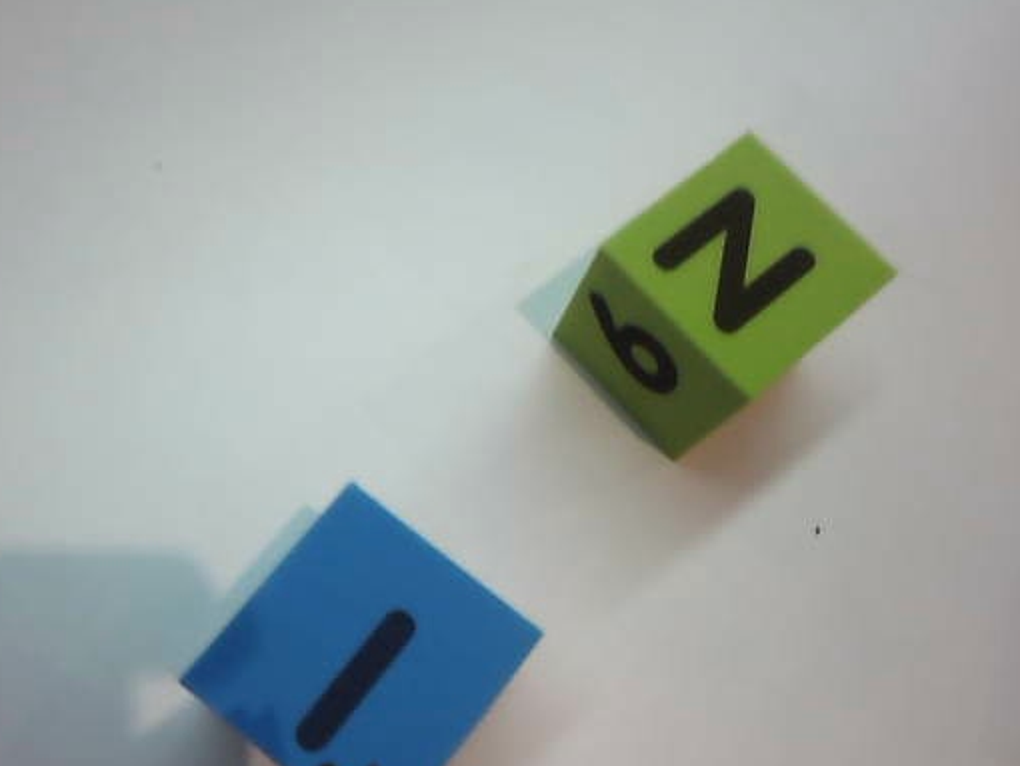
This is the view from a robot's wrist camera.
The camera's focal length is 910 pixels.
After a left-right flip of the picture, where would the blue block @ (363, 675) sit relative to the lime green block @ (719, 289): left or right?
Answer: right
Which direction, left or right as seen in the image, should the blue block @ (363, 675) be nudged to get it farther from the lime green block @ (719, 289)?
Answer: left
